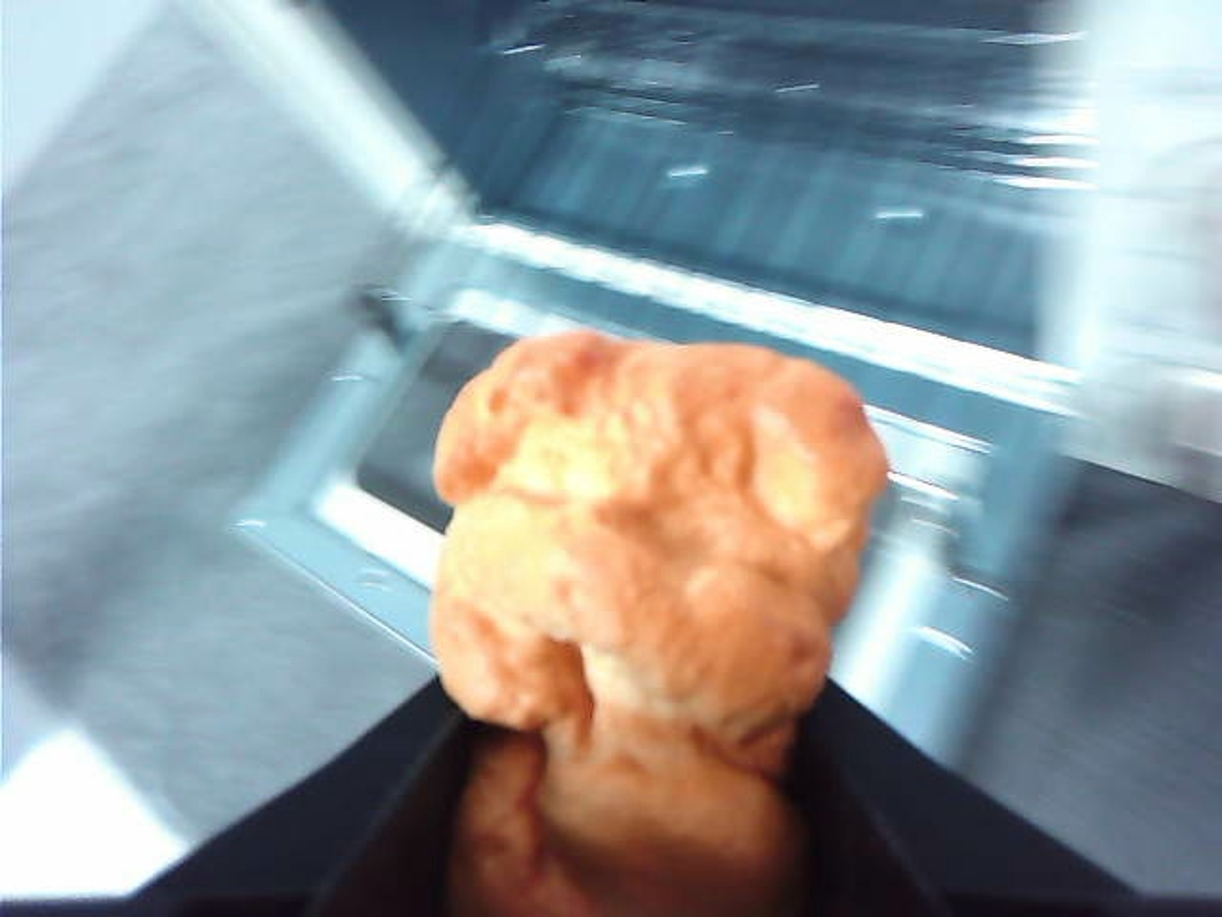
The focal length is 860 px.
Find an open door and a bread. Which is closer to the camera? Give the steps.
Open door: at (384, 478), depth ≈ 41.4 cm
Bread: at (650, 556), depth ≈ 8.4 cm
Comparison: 8.4 < 41.4
Closer to the camera: bread
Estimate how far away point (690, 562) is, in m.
0.09
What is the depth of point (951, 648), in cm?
28.6
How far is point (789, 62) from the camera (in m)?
0.39
